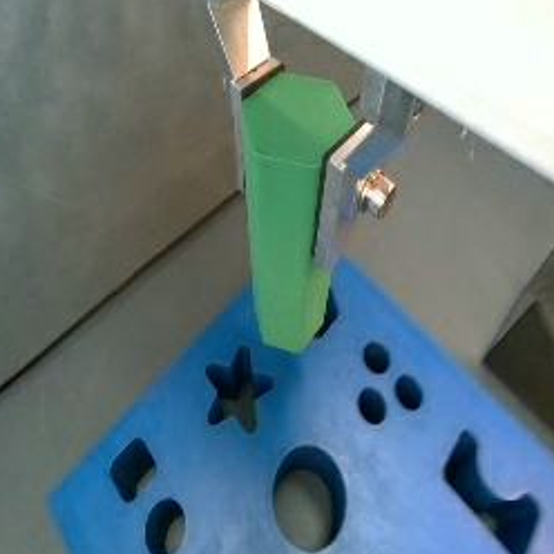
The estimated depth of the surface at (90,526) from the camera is 18.9 cm.
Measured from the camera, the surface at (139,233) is 31.1 cm away.
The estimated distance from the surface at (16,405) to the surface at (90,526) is 12.9 cm.
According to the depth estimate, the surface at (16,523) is 23.2 cm from the camera.
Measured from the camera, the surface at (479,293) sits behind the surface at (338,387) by 9.5 cm.
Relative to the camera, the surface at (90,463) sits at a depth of 20.3 cm.
